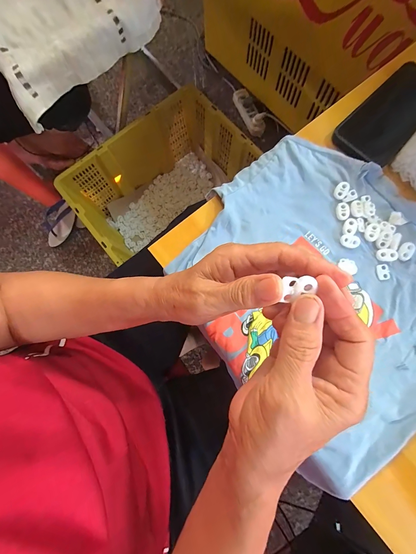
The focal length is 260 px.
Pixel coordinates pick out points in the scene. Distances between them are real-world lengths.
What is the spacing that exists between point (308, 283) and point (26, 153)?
106.8cm

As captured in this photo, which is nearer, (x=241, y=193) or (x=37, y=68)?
(x=241, y=193)

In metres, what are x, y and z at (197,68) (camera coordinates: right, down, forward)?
(-0.044, -0.831, 1.014)

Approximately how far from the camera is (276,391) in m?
0.151

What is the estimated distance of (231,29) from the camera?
866 millimetres

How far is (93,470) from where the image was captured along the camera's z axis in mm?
235

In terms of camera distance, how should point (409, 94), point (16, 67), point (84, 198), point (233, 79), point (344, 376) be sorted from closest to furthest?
point (344, 376) < point (16, 67) < point (409, 94) < point (84, 198) < point (233, 79)

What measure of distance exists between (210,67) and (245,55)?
18.0 centimetres

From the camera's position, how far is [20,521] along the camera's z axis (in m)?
0.166

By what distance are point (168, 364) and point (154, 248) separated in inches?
9.98

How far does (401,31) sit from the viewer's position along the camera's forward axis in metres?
0.454

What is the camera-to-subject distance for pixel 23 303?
270 millimetres

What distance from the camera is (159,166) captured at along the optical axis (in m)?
0.879

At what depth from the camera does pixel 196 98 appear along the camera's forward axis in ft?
2.504

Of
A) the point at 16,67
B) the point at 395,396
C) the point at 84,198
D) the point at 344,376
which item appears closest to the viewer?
the point at 344,376

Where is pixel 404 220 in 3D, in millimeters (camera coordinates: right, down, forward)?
(242, -69, 314)

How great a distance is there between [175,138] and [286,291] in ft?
2.708

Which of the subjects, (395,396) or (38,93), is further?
(38,93)

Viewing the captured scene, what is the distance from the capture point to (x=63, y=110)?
52.2 cm

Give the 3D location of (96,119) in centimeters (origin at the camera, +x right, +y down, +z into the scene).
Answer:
(-39.8, -56.2, 90.7)

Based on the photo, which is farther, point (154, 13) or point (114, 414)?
point (154, 13)

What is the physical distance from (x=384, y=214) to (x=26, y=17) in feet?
2.233

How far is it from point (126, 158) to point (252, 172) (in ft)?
1.859
